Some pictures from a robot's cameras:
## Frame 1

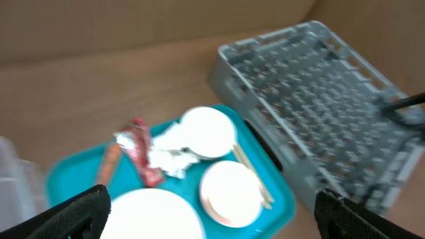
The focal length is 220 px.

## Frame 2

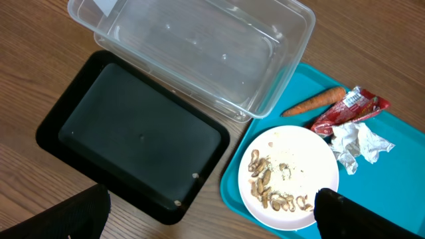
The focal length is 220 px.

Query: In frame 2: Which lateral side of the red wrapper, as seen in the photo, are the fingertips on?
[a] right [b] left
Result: [b]
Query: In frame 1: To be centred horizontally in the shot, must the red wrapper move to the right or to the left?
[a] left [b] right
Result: [b]
